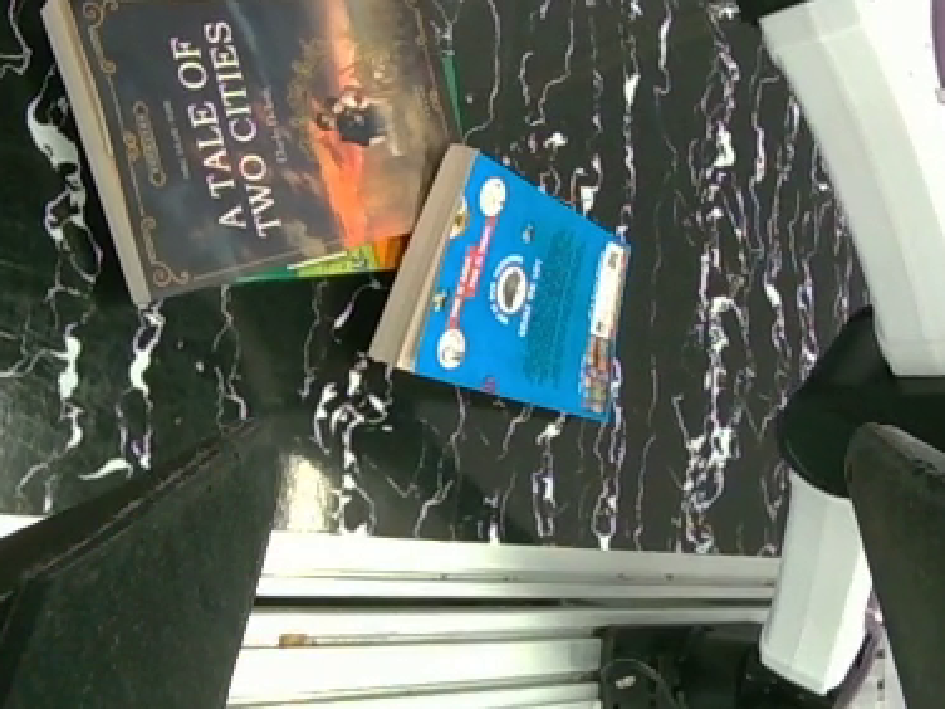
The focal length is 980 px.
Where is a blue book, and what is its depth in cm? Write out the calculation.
Location: (511, 282)
Edge pixels: (485, 391), (555, 200)
Size in pixels = √((555 - 485)² + (391 - 200)²) = 203 px
Actual size ≈ 13.0 cm
Distance = focal length × actual size / size in pixels = 980 × 13.0 / 203 = 62.8 cm
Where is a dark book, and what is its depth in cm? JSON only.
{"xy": [265, 121], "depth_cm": 50.1}
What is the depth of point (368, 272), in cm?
58.9
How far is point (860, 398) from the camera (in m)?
0.46
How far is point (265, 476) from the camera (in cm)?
14.0
